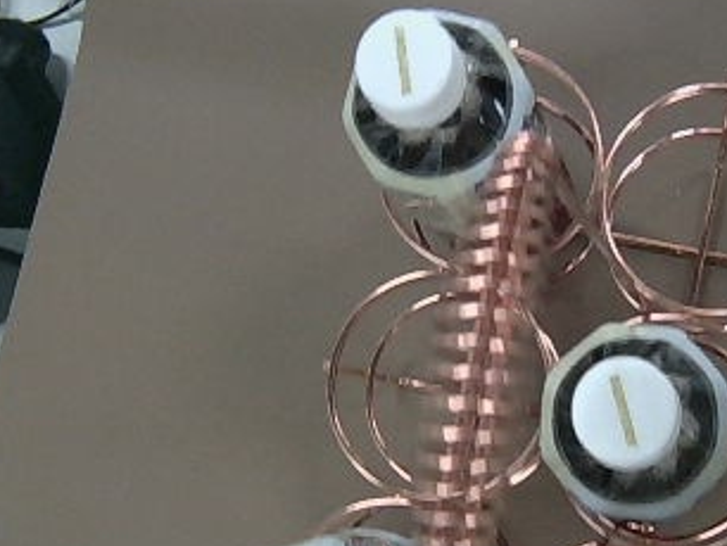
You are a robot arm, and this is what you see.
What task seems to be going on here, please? Possibly loading or unloading a wire rack
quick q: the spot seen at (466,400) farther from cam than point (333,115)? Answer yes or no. no
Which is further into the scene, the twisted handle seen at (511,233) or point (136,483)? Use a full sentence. Between the twisted handle seen at (511,233) and point (136,483), the one lying at greater depth is point (136,483).
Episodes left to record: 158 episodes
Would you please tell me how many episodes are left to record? There are 158 episodes left to record.
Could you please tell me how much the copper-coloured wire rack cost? I'm sorry, but the photo can't tell me the rack's price.
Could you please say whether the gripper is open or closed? Can't tell; no gripper fingers are clearly visible
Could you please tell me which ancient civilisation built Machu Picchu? The Inca
